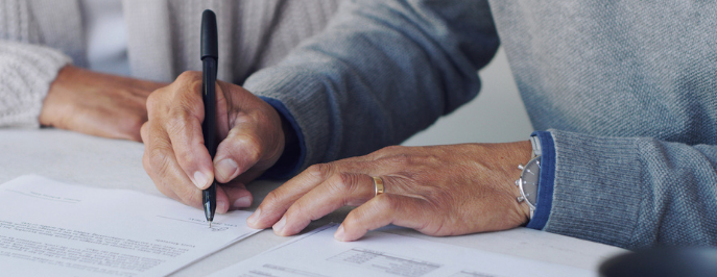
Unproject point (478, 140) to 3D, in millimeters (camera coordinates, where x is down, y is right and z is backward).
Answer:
(5, 330, -2540)

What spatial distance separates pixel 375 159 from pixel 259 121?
13 centimetres

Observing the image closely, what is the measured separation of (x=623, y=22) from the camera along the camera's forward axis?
106cm

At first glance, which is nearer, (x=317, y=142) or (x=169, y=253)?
(x=169, y=253)

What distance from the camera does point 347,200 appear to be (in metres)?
0.78

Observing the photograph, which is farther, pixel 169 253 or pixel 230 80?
pixel 230 80

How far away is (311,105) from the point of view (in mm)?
1014

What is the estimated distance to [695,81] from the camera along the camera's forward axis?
100cm

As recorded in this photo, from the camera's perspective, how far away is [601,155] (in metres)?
0.80

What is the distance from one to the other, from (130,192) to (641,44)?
23.2 inches

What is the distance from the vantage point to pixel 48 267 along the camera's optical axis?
654 mm

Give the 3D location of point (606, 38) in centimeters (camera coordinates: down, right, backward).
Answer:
(-12, 29, -108)

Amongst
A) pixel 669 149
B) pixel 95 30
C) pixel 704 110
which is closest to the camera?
pixel 669 149

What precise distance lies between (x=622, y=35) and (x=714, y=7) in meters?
0.11

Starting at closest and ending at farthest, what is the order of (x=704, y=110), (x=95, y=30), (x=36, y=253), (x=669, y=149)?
(x=36, y=253), (x=669, y=149), (x=704, y=110), (x=95, y=30)

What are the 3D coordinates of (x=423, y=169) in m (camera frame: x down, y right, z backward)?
(0.03, 0.06, -0.84)

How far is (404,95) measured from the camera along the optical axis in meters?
1.19

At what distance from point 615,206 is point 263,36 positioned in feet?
2.73

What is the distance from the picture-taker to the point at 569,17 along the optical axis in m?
1.11

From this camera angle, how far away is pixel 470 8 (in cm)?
125

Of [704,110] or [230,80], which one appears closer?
[704,110]

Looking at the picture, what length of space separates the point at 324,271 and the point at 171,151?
0.25 metres

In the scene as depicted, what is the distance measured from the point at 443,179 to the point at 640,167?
6.6 inches
